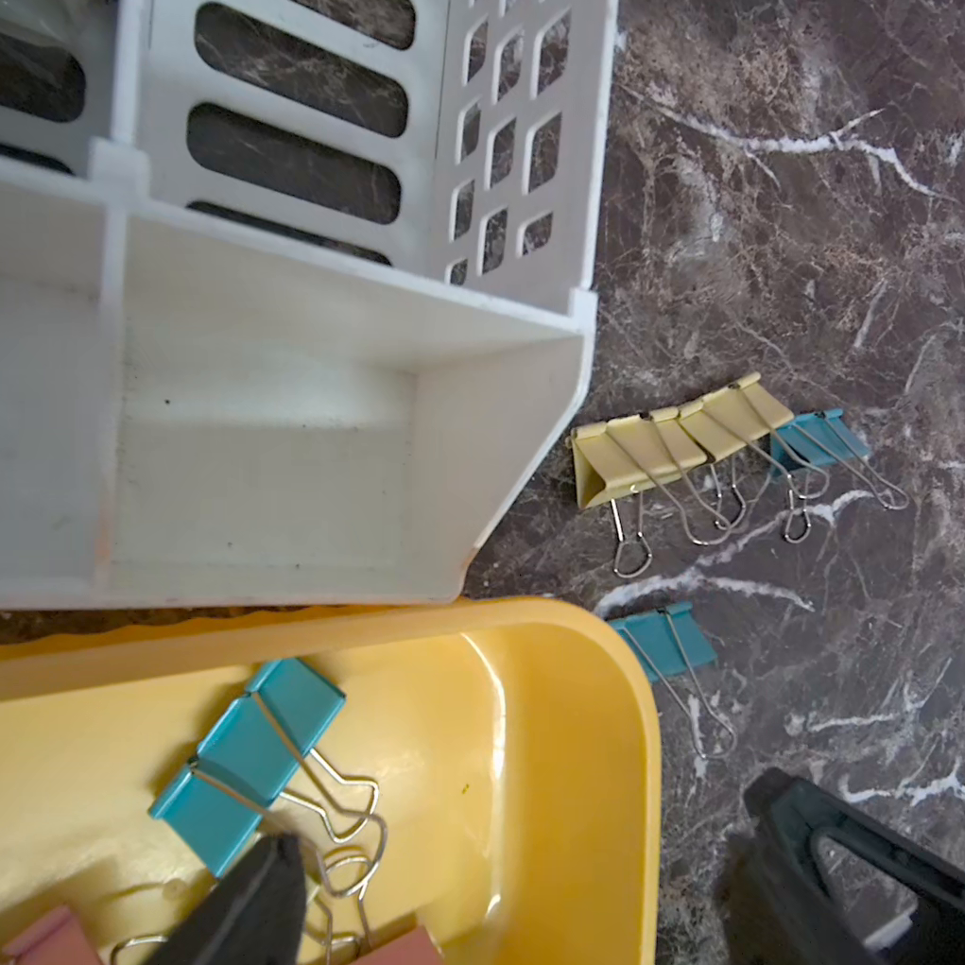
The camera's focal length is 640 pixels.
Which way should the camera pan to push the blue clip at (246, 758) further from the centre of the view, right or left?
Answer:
right
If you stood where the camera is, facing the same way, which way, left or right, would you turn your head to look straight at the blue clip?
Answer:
left
